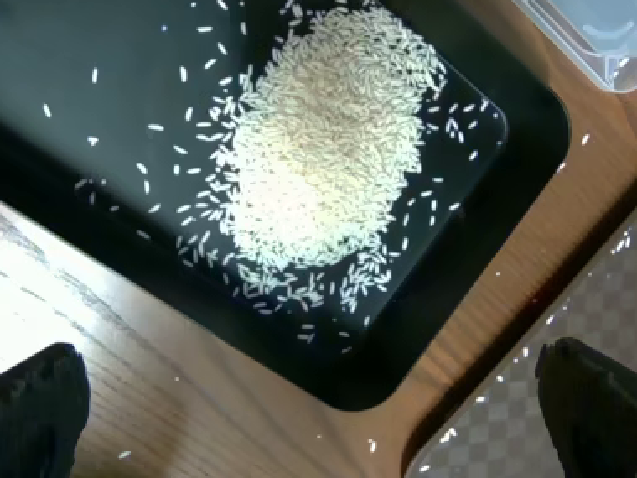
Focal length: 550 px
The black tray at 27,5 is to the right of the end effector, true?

Nope.

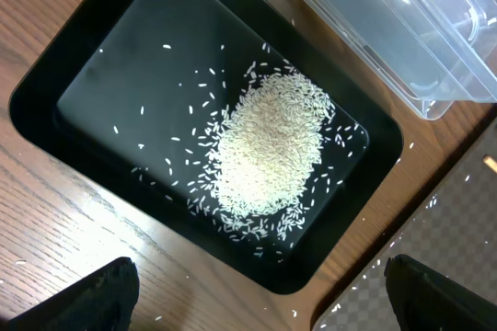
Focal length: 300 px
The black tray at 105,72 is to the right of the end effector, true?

Nope.

